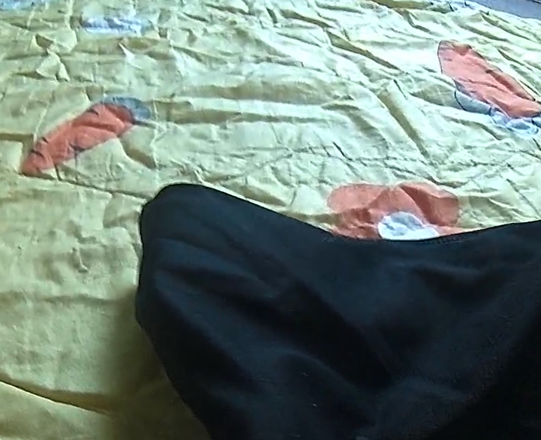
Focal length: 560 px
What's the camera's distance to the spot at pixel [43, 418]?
17.3 cm
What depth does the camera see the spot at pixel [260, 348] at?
16.7 cm
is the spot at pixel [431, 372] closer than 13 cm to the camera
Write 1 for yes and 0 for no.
0
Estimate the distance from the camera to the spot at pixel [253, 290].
17.8 cm
